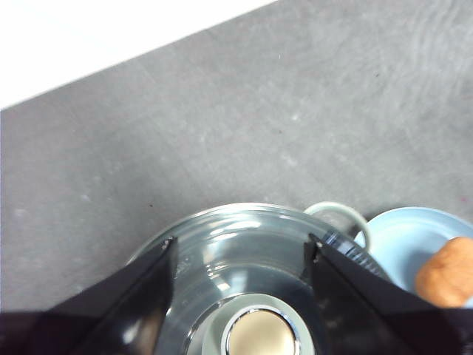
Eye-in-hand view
Operator: fingertips to the lid @ (244, 237), forward component along the approach axis only? Report lengths in cm. Answer in JSON.
Robot: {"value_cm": 14.4}
Operator: side-to-side offset of the lid @ (244, 237) from fingertips
Report lengths in cm. Answer in JSON. Positive means right.
Robot: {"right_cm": 0.2}
